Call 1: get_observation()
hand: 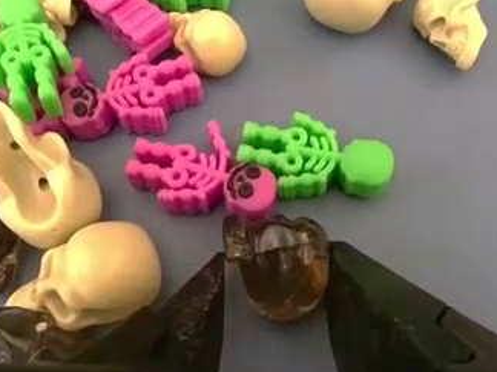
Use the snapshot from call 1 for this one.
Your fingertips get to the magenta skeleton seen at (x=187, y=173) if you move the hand 0.6 inches to the left, 0.8 inches up and 0.3 inches forward.
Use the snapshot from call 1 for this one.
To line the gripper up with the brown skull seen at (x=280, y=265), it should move 0.1 inches to the right and 0.3 inches up.
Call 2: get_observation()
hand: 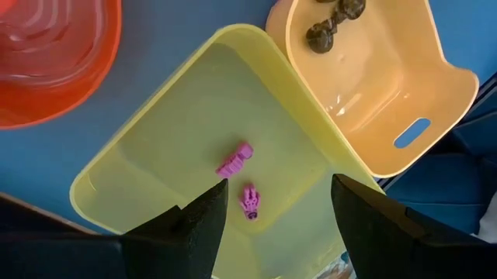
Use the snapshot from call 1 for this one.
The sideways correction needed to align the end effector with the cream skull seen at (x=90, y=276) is 1.3 inches to the left.
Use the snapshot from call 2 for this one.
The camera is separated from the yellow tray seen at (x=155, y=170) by 7.7 inches.
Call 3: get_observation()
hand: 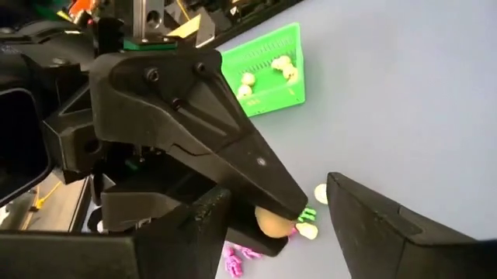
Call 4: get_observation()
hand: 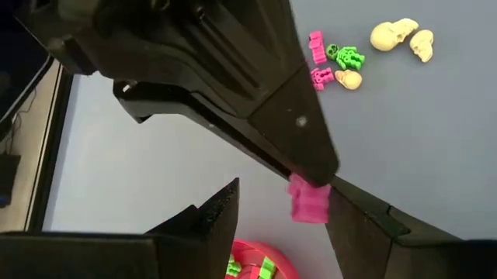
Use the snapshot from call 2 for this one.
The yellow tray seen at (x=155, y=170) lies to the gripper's left.
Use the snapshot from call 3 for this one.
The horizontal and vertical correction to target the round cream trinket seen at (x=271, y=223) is 0.1 inches to the left and 0.1 inches down.
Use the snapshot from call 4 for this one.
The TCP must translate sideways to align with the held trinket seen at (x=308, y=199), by 0.4 inches to the right.
